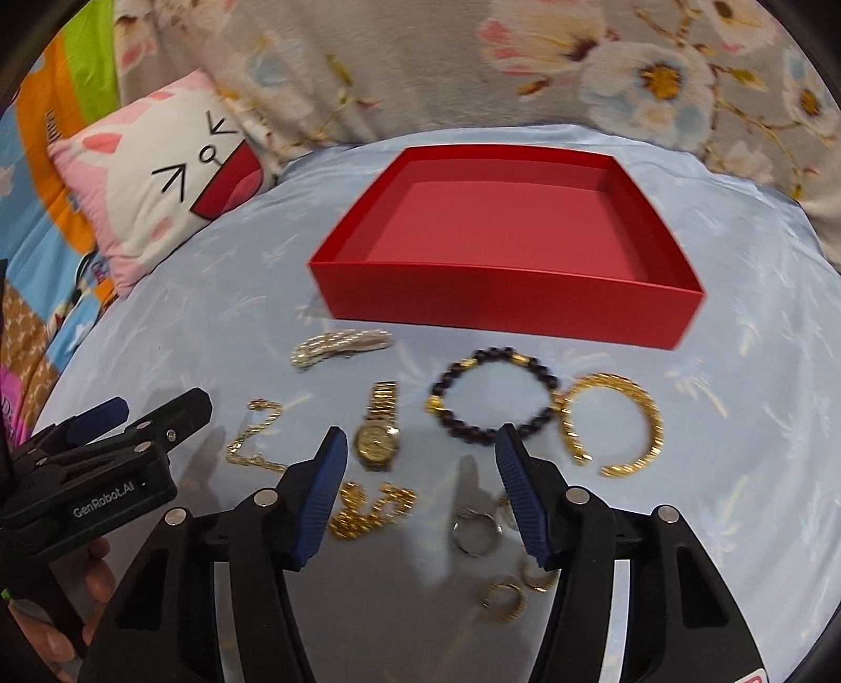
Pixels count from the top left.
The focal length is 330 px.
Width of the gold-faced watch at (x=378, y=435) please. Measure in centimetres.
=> 1.8 cm, roughly.
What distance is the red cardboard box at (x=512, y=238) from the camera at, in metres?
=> Roughly 0.259 m.
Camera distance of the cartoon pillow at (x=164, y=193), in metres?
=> Estimated at 0.335 m.
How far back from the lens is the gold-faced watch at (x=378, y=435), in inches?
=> Depth: 5.9 in.
